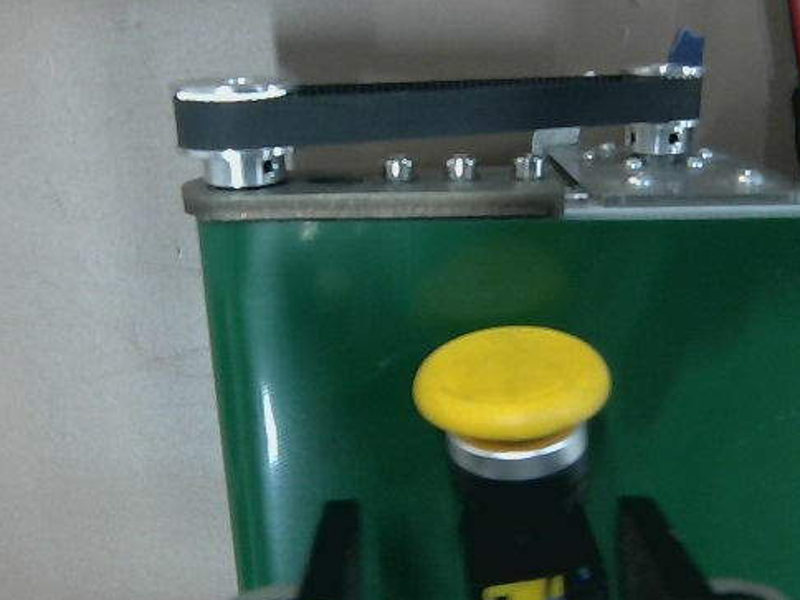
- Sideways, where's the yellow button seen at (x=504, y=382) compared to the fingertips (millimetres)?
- right 3 millimeters
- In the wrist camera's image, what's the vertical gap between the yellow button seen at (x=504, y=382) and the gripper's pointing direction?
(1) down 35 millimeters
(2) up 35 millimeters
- 2
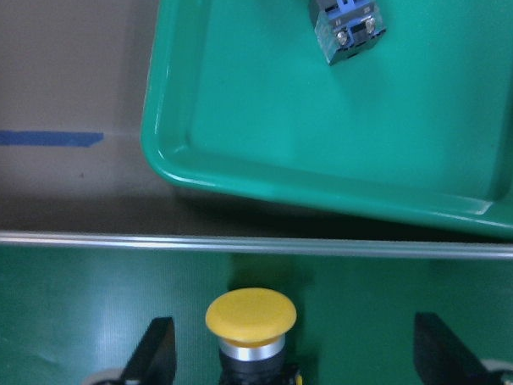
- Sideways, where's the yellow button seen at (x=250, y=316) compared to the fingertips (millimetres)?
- left 17 millimeters
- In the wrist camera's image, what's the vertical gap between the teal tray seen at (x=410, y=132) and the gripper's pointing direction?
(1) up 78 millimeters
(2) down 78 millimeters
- 1
